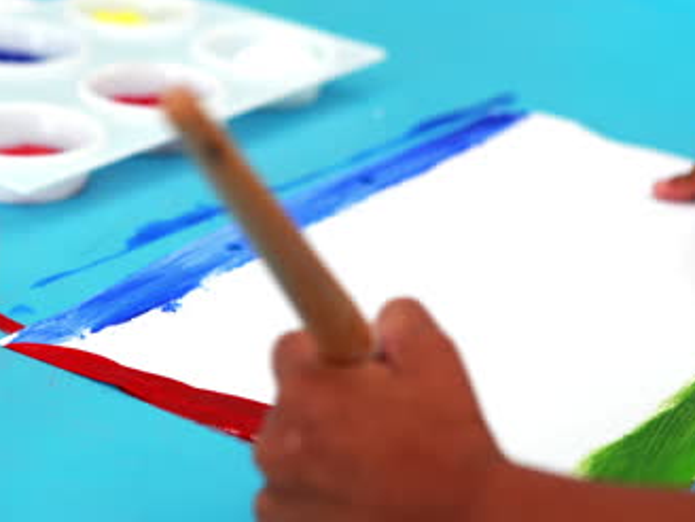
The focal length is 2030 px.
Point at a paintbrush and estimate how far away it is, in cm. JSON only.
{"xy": [274, 236], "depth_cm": 58.1}
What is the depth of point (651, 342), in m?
0.78
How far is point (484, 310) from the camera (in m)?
0.80
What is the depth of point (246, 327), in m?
0.78
